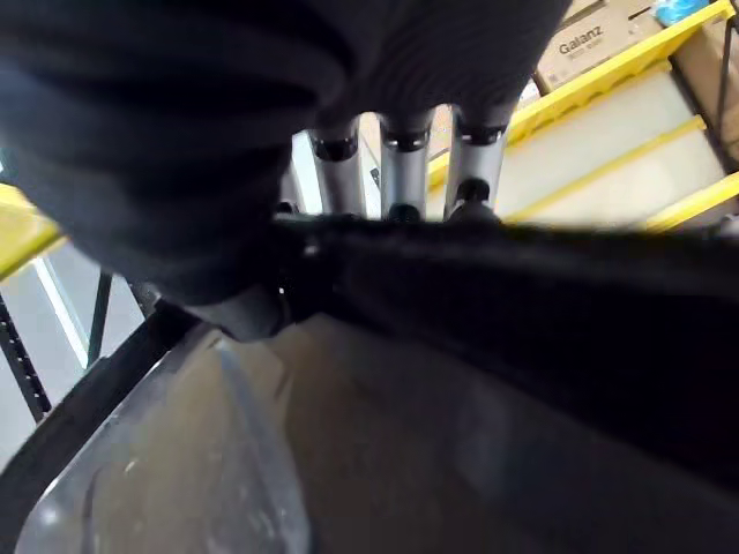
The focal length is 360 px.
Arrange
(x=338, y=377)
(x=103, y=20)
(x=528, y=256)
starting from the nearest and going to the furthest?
(x=103, y=20) < (x=528, y=256) < (x=338, y=377)

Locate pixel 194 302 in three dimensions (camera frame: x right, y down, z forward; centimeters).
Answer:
(-3.4, 0.2, 8.0)

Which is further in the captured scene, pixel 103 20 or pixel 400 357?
pixel 400 357

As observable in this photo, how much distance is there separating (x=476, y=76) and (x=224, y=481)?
143mm

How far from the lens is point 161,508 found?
0.136 metres

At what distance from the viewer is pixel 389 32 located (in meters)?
0.060

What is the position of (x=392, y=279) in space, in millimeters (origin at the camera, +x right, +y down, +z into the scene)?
(9, -3, 77)

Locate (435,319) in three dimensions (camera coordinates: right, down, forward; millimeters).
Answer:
(17, 5, 74)

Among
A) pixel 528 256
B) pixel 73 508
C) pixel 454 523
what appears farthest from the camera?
pixel 73 508

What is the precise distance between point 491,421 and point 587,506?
2.1 cm

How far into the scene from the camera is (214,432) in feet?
0.462

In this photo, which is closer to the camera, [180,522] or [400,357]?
[400,357]

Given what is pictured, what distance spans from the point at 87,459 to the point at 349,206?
150mm

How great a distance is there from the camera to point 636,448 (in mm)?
61

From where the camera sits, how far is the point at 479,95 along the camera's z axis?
85 mm

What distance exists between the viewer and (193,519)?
12.8cm

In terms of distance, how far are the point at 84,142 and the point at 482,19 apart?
0.220 feet

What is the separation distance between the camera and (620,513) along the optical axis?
65 mm

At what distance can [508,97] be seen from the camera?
8.9 cm

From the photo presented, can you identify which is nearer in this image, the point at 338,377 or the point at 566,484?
the point at 566,484

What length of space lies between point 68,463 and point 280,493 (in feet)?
0.335

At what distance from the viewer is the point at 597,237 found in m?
0.058

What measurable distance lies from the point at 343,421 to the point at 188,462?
73 mm
